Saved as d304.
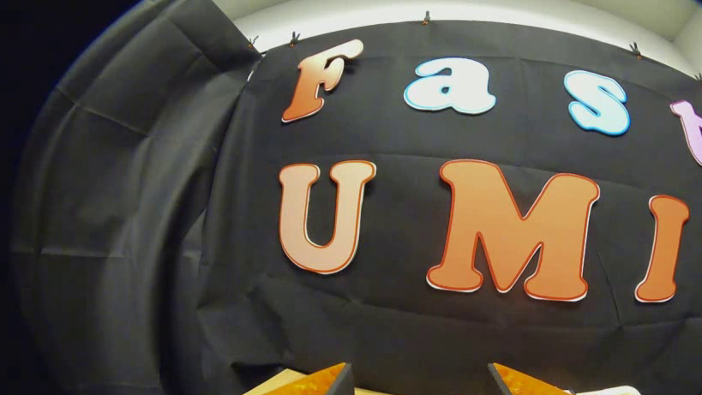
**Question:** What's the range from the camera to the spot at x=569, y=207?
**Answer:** 45.0 centimeters

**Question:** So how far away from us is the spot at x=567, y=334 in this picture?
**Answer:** 40.6 centimeters

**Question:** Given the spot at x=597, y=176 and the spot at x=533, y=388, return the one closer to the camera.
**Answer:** The spot at x=533, y=388

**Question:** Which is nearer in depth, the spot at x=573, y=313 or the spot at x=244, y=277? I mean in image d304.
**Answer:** The spot at x=573, y=313

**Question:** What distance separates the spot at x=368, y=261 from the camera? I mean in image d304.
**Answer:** 61.8 centimeters

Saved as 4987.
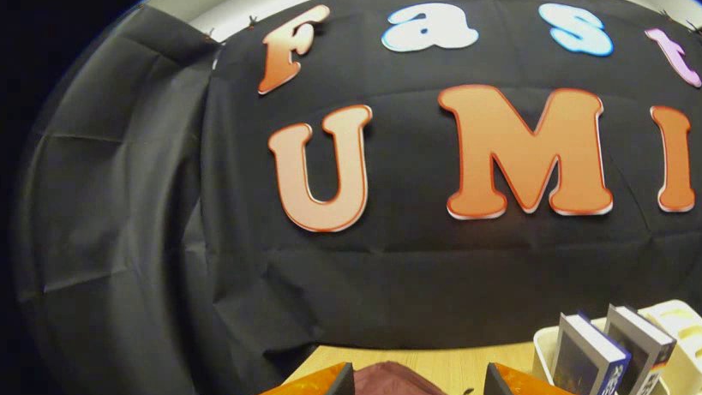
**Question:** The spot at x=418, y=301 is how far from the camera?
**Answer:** 59.2 centimeters

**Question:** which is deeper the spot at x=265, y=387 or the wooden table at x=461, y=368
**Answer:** The spot at x=265, y=387

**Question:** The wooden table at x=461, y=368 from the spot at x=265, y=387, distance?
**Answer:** 56.9 centimeters

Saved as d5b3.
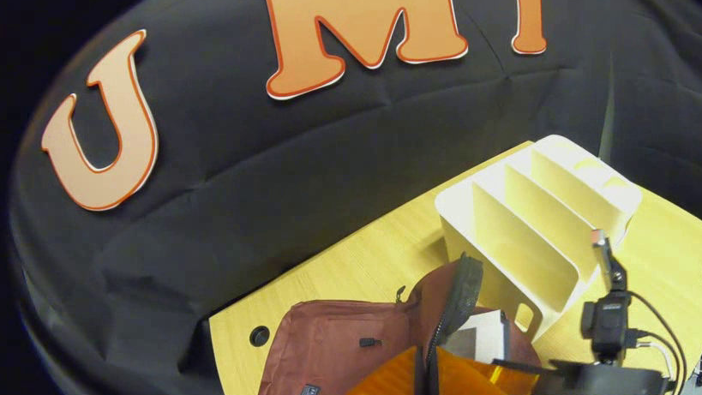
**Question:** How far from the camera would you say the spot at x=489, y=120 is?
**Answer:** 60.8 centimeters

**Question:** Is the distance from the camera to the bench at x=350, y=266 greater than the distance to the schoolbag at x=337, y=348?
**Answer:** Yes

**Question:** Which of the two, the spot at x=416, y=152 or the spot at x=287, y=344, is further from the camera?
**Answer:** The spot at x=416, y=152

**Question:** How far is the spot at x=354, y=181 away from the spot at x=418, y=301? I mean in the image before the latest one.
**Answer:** 35.3 centimeters

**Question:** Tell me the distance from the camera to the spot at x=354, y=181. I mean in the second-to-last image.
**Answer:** 61.1 centimeters

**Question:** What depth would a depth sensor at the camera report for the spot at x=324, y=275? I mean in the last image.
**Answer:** 60.3 centimeters

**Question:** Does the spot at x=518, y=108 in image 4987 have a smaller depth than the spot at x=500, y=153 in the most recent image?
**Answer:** Yes

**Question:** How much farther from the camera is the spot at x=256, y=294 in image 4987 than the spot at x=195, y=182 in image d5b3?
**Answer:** 29.9 centimeters

